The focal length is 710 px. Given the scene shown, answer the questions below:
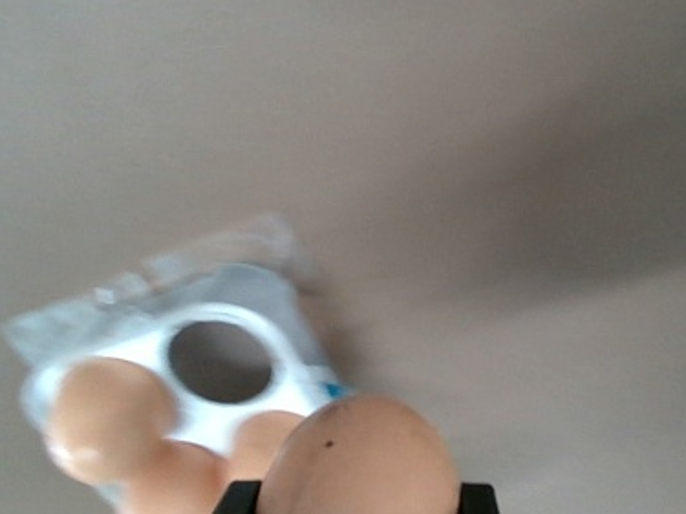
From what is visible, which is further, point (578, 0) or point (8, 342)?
point (8, 342)

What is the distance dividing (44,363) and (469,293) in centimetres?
17.7

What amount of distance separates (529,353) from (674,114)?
4.19 inches

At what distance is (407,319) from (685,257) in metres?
0.11

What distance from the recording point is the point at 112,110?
246 mm

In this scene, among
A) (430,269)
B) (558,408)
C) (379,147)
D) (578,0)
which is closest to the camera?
(578,0)

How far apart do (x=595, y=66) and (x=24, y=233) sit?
0.696ft

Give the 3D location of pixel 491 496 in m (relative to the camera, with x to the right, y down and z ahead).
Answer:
(0.031, 0.050, 0.144)

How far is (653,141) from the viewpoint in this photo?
228 mm

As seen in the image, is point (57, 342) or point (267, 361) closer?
point (267, 361)

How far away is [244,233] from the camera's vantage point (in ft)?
0.87

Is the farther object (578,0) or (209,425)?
(209,425)

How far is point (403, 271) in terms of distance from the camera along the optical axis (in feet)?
0.87

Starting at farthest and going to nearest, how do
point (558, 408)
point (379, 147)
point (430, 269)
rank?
point (558, 408) > point (430, 269) > point (379, 147)

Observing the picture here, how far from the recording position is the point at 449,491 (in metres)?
0.15

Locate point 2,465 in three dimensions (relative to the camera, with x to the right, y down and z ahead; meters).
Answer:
(-0.156, 0.096, 0.338)

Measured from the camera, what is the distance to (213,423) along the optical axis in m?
0.28

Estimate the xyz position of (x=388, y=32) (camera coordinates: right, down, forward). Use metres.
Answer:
(0.015, -0.070, 0.222)

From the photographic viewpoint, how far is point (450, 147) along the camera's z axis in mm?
238

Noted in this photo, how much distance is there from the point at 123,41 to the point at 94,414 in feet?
0.42

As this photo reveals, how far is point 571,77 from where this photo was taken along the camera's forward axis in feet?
0.73

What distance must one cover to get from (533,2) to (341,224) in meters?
0.10

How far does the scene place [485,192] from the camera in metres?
0.24
